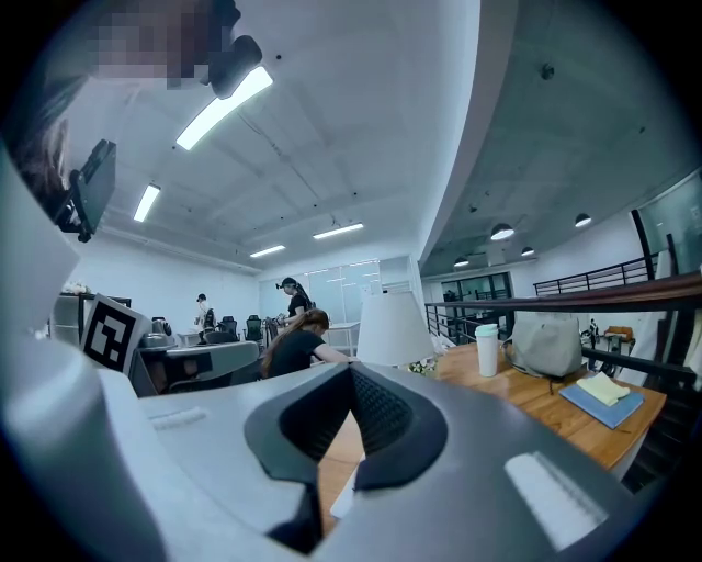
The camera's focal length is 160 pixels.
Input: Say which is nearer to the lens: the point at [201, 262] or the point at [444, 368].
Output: The point at [444, 368]
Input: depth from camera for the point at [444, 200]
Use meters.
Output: Approximately 1.64 m
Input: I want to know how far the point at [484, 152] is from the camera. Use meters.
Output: Approximately 1.86 m
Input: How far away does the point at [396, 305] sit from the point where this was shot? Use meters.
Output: Approximately 0.38 m
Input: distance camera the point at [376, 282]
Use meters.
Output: Approximately 4.41 m
